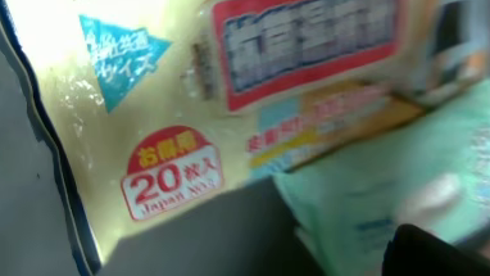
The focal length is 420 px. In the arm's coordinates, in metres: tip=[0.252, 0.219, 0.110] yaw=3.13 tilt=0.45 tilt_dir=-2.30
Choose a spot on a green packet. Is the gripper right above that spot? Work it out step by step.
Green packet: at (426, 176)
Where the gripper would land: (128, 170)
Gap right in the image ≈ 0.141 m
Gap up in the image ≈ -0.012 m
Image right, in the arm's axes = (cos(yaw), sin(yaw)) = (cos(3.13), sin(3.13)) = (-1.000, 0.012)
Image up, in the arm's axes = (-sin(yaw), cos(yaw)) = (-0.012, -1.000)
Move = gap right × image right + gap up × image up = 0.141 × (-1.000, 0.012) + (-0.012) × (-0.012, -1.000) = (-0.141, 0.014) m
Goal = tip + move = (0.252, 0.219) + (-0.141, 0.014) = (0.111, 0.233) m
Distance to move = √((-0.141)² + 0.014²) = 0.142 m
Lined up (within 0.02 m)? 0.142 ≥ 0.02, so no
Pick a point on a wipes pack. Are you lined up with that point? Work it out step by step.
Wipes pack: at (232, 28)
Where the gripper would land: (128, 170)
Gap right in the image ≈ 0.038 m
Gap up in the image ≈ 0.053 m
Image right, in the arm's axes = (cos(yaw), sin(yaw)) = (cos(3.13), sin(3.13)) = (-1.000, 0.012)
Image up, in the arm's axes = (-sin(yaw), cos(yaw)) = (-0.012, -1.000)
Move = gap right × image right + gap up × image up = 0.038 × (-1.000, 0.012) + 0.053 × (-0.012, -1.000) = (-0.039, -0.053) m
Goal = tip + move = (0.252, 0.219) + (-0.039, -0.053) = (0.213, 0.166) m
Distance to move = √((-0.039)² + (-0.053)²) = 0.066 m
Lined up (within 0.02 m)? 0.066 ≥ 0.02, so no
